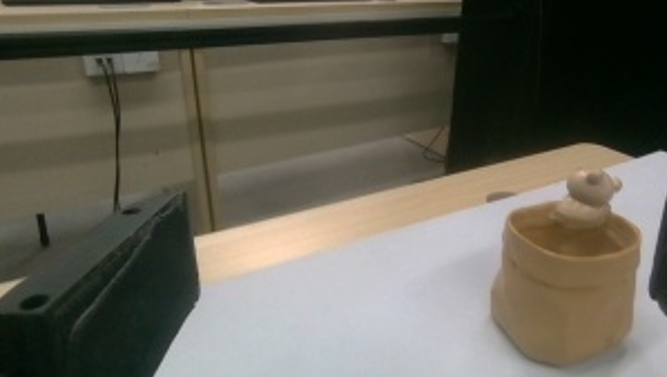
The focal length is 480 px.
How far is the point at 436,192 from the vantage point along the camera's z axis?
0.52 meters

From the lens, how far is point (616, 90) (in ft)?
4.09

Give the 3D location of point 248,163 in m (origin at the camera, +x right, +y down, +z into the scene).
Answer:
(-0.264, -0.079, 1.555)

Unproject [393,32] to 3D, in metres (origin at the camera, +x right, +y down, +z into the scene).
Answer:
(0.150, -0.386, 1.175)

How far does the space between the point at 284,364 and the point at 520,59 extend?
131.8 centimetres

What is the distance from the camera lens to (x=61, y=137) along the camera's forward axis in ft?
4.08

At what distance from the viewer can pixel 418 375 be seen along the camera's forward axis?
27.4 cm

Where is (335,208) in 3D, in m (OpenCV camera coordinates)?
(0.003, 0.020, 0.494)

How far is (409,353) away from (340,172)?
1726mm

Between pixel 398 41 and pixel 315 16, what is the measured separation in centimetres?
57.4

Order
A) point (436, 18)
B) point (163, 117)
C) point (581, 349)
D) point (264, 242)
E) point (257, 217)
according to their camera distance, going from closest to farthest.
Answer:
point (581, 349), point (264, 242), point (436, 18), point (163, 117), point (257, 217)

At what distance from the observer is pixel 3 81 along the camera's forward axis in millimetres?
1144

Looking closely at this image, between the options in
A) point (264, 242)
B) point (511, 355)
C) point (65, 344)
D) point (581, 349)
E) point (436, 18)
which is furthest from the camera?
point (436, 18)

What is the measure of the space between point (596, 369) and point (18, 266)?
1.64m

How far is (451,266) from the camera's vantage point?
1.203ft

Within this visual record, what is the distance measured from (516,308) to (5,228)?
1.84 m

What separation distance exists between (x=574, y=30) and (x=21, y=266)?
5.784ft

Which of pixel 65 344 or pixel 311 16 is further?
pixel 311 16

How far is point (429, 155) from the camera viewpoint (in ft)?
7.20

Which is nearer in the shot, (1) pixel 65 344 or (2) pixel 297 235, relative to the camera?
(1) pixel 65 344

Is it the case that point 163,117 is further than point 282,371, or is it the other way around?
point 163,117

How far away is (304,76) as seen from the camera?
1528 mm

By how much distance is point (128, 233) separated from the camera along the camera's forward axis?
0.08 m
